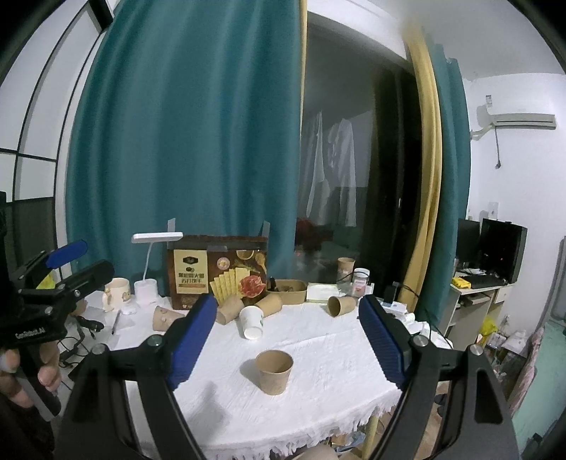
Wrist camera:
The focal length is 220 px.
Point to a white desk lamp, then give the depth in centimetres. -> (157, 237), 52 cm
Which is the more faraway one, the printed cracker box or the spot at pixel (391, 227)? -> The spot at pixel (391, 227) is the farther one.
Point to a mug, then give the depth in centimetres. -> (117, 288), 55 cm
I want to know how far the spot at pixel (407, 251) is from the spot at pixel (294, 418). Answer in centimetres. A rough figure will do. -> About 114 cm apart.
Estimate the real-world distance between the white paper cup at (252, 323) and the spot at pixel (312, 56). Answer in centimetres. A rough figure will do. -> My estimate is 128 cm.
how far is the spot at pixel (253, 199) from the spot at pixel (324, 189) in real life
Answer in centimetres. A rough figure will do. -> roughly 49 cm
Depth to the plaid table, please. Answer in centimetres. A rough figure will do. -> I can't find the plaid table in this picture.
